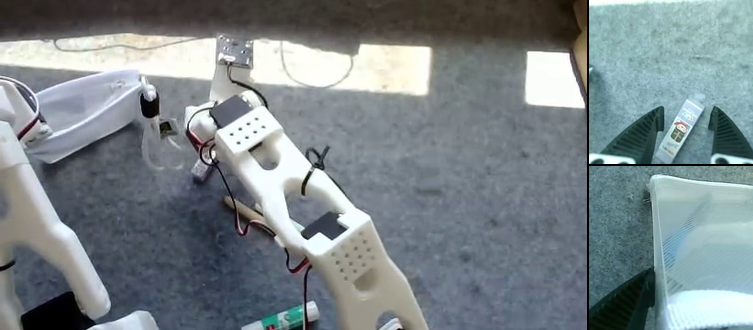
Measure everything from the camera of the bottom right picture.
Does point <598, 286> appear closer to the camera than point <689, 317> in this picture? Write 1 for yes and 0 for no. 0
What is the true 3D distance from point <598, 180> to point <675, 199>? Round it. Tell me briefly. Looks like 9cm.
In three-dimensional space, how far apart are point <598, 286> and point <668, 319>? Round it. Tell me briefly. Roughly 20cm.
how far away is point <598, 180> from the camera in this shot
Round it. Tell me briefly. Estimated at 27cm.
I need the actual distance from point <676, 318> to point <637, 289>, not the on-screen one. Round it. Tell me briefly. approx 3cm
